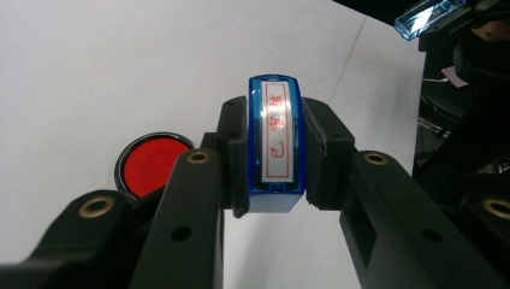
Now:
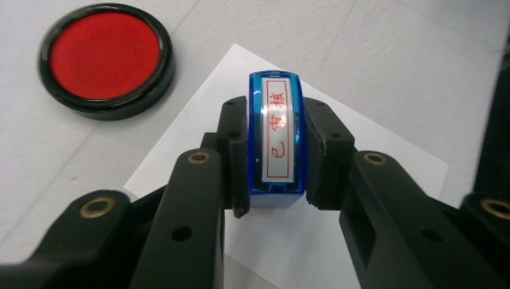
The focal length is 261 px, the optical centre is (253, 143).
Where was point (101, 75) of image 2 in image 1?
[159, 183]
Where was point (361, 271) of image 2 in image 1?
on the gripper
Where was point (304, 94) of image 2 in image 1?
hidden
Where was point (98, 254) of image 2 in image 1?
on the gripper
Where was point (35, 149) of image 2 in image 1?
hidden
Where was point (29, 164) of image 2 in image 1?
hidden
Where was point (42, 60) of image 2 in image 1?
[118, 173]
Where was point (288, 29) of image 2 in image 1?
hidden
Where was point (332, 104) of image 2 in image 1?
hidden
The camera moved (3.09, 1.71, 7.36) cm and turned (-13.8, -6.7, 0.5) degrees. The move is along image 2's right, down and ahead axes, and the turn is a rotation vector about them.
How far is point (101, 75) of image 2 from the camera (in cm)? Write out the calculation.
In image 1: (159, 183)
Lens distortion: small
With the camera's turn undone = (159, 183) rotated by (13.8, 6.7, -0.5) degrees = (193, 120)
Shift in x = 193 - 101 = 92 px
Pixels from centre = 193 - 253 = -60 px
Depth = (focal length * move right - pixels from centre * move ahead) / shift = (261 * 3.09 - (-60) * 7.36) / 92 = (806.49 - (-441.6)) / 92 = 1248.09 / 92 = 13.6 cm
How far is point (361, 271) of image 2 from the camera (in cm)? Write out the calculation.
In image 1: it moves with the camera, so can't triangulate
Estimated depth: about 7.1 cm
